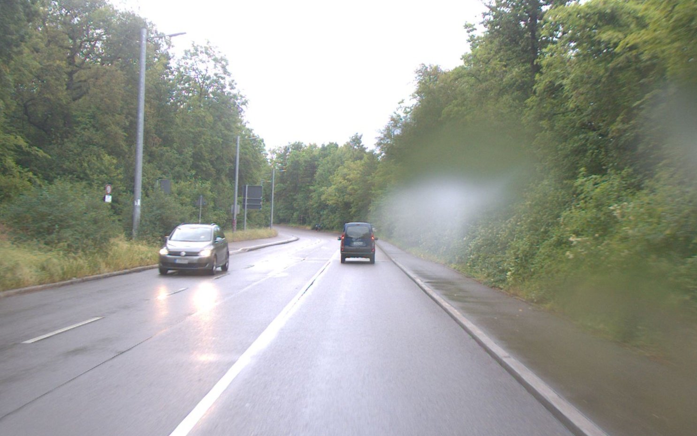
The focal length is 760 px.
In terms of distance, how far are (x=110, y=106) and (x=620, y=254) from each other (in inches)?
1635

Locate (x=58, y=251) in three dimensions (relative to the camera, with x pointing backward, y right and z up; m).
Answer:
(-20.84, -7.81, -0.85)

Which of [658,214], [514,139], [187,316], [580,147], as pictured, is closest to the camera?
[658,214]

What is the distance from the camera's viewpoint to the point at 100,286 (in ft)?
61.5

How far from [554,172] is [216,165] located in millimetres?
57496

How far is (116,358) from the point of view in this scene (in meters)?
8.95

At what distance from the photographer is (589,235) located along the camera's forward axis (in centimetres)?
1344

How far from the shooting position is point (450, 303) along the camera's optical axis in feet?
47.9

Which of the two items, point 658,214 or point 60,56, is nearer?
point 658,214

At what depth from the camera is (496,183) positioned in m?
25.7

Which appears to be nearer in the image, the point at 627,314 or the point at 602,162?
the point at 627,314

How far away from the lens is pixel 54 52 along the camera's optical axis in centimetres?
5016

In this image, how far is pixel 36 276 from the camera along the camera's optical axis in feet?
59.6

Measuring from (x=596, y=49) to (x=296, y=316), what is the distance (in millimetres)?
7642

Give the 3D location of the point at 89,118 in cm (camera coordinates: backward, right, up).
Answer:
(-4849, -1625, 593)

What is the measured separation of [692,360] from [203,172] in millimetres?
62765

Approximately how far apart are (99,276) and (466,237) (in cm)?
1216

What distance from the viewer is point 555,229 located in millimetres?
16220

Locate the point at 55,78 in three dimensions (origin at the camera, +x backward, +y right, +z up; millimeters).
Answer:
(-47790, -18048, 8200)

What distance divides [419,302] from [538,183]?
6.35 metres

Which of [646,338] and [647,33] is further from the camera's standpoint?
[647,33]

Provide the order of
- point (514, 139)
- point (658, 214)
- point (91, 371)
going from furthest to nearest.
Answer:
point (514, 139), point (658, 214), point (91, 371)

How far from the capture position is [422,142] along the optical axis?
4523 centimetres
